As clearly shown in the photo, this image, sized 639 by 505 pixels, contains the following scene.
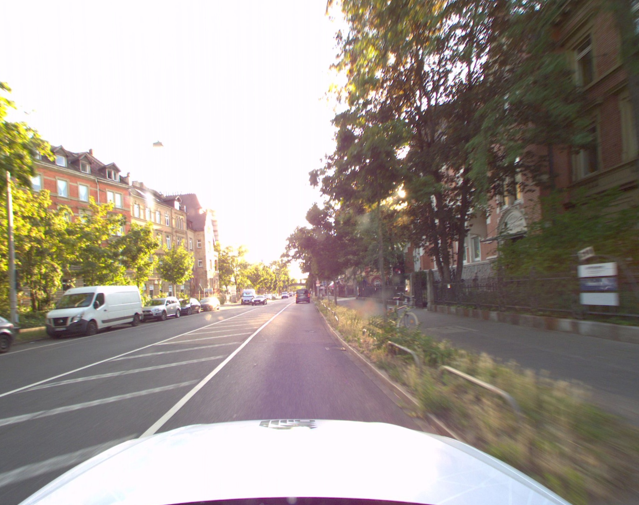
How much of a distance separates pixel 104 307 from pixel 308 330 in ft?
35.0

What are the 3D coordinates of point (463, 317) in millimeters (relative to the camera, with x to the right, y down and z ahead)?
(5162, 2366, 12898)

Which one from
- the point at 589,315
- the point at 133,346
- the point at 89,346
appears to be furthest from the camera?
the point at 89,346

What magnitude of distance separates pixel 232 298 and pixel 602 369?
62.2 m

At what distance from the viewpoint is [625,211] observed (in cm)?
1013

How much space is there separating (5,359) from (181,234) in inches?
1942

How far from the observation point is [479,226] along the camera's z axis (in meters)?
23.5

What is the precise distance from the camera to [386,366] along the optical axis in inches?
242

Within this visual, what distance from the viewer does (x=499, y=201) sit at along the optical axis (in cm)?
1983

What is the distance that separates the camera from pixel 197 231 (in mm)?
61441

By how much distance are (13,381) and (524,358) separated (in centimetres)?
921

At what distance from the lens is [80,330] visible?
14.2m

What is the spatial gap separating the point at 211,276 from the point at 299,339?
5574cm

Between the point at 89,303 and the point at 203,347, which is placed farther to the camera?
the point at 89,303

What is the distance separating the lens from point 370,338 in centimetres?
862

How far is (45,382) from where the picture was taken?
5.47 m

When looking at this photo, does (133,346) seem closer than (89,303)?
Yes

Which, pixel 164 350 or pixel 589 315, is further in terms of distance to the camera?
pixel 164 350

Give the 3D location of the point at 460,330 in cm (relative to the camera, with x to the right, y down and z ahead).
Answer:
(385, 215, 974)

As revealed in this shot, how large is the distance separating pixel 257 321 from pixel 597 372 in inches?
587

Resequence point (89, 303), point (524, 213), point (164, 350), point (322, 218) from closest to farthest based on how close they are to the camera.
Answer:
point (164, 350) < point (89, 303) < point (524, 213) < point (322, 218)

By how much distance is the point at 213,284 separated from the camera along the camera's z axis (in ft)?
211

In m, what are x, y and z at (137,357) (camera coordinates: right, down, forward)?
(-4.53, 2.55, 7.79)
